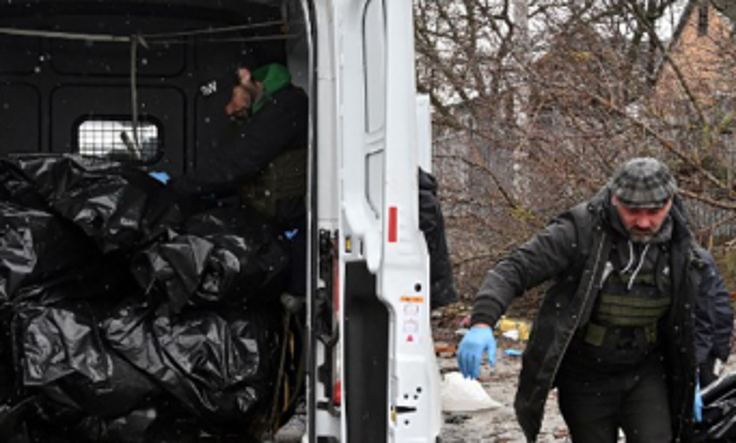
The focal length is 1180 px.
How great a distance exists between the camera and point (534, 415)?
13.9ft

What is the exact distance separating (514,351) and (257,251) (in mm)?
5845

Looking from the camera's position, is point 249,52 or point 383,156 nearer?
point 383,156

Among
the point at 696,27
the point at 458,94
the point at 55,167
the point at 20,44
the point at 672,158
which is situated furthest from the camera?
the point at 696,27

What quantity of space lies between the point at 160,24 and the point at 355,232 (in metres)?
2.61

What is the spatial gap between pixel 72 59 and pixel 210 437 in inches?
101

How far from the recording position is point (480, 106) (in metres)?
12.3

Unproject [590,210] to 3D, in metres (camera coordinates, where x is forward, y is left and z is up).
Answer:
(4.30, -0.81, 0.04)

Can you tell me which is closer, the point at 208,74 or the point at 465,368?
the point at 465,368

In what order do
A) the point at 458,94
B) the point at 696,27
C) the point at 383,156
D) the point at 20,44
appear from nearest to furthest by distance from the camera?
the point at 383,156
the point at 20,44
the point at 458,94
the point at 696,27

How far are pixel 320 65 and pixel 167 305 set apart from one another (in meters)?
1.30

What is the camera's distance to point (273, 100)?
18.2ft

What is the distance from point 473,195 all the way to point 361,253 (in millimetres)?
8132

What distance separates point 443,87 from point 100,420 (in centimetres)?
1124

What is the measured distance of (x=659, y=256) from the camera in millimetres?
4207

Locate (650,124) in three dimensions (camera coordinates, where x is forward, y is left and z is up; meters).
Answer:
(10.94, -2.61, 0.90)

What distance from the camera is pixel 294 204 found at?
544 centimetres

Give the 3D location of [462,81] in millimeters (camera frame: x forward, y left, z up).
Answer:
(14111, -1134, 1674)

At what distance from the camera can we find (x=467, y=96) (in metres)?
14.4

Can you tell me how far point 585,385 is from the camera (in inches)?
169

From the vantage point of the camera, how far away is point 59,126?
6.36m

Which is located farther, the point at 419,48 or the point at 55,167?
the point at 419,48

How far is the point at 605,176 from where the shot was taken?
10.9 meters
